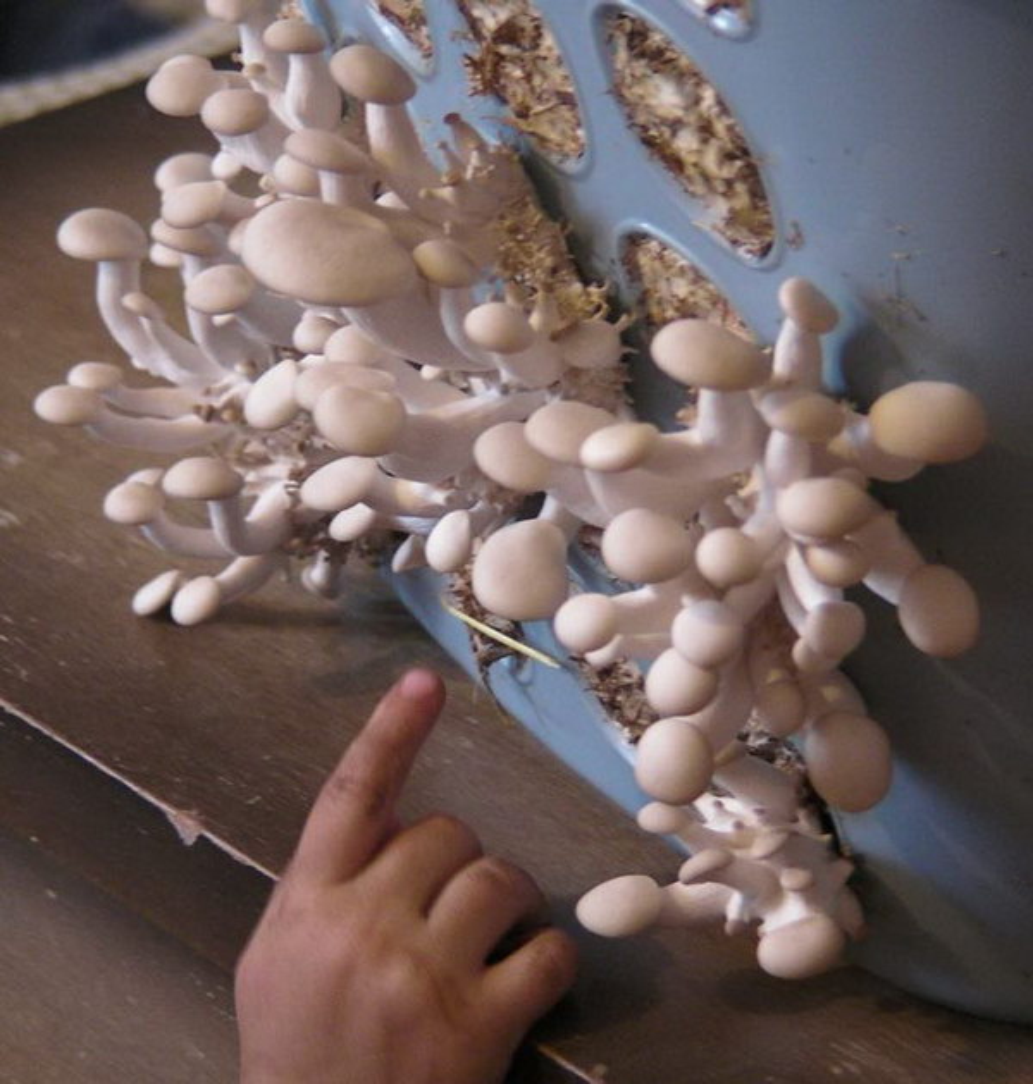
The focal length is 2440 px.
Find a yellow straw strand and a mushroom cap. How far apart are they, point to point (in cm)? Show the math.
Yellow straw strand: pixel (501, 637), depth ~ 72.0 cm
Mushroom cap: pixel (326, 255), depth ~ 55.1 cm
Difference in the image plane ~ 10.1 cm
Depth difference = 72.0 - 55.1 = 16.9 cm
Straight-line distance = sqrt(difference in the image plane**2 + depth difference**2) = sqrt(10.1**2 + 16.9**2) = 19.7 cm
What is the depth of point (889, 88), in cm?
50.9
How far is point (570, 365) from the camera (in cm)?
60.6
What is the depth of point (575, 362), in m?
0.602
